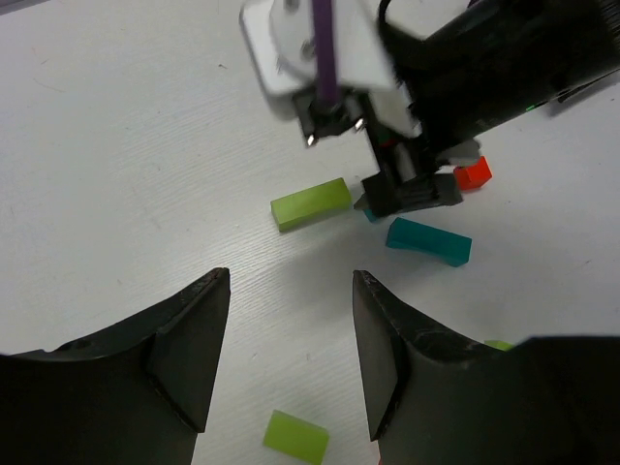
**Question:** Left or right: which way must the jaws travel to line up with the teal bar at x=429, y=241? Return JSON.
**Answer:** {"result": "right"}

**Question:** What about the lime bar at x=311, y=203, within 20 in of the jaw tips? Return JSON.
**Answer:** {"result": true}

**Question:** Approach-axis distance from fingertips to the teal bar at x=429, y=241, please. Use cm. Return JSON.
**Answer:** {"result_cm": 14.2}

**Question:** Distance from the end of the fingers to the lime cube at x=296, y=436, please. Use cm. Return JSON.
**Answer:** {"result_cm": 21.8}

